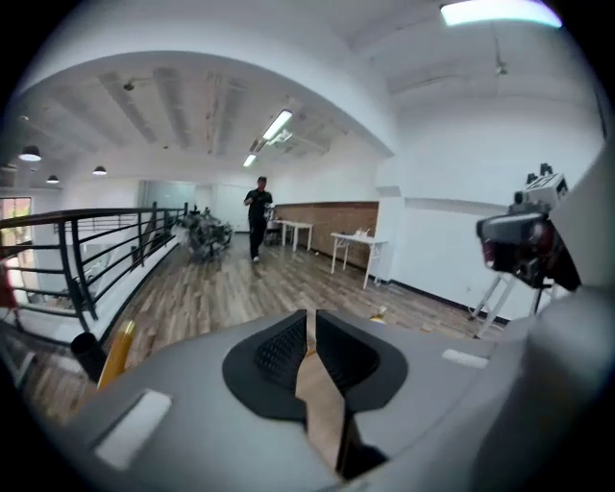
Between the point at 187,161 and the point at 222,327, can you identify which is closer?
the point at 222,327

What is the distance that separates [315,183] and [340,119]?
2.550 m

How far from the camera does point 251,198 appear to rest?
2.660 m

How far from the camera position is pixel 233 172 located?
485.7 cm

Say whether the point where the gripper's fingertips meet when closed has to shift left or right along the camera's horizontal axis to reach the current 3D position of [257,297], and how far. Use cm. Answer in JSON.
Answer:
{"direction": "left", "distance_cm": 64.6}

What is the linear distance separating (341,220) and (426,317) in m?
2.516

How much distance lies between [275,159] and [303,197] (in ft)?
7.125

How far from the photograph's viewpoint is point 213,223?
119.28 inches

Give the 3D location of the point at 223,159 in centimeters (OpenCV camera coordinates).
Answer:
(-324.6, -307.8, 459.9)

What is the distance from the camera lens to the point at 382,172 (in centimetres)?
208.6

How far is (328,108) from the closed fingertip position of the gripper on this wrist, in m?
1.765

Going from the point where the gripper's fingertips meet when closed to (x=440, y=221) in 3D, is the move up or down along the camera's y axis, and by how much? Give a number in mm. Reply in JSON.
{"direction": "up", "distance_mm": 340}

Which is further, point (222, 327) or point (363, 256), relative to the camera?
point (363, 256)

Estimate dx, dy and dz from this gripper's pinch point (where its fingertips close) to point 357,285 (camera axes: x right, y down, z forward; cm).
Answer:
(78.4, 67.6, 211.6)

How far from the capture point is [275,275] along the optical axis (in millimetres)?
2353

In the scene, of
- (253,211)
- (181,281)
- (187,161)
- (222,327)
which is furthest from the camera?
(187,161)

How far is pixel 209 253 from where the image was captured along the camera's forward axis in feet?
8.016

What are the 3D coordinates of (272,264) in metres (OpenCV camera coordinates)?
(-0.735, 0.475, 2.826)

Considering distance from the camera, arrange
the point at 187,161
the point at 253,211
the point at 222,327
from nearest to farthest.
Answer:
the point at 222,327 < the point at 253,211 < the point at 187,161

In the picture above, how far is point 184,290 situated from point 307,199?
3.647 metres

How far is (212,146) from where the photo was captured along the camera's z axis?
398.6cm

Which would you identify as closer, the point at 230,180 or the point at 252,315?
the point at 252,315

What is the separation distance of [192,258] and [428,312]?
4103mm

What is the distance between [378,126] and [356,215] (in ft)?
5.795

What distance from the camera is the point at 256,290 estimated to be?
1.796 metres

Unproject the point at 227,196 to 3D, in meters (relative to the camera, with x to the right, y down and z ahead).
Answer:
(-3.106, -1.694, 4.946)

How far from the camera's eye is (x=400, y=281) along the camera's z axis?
2206mm
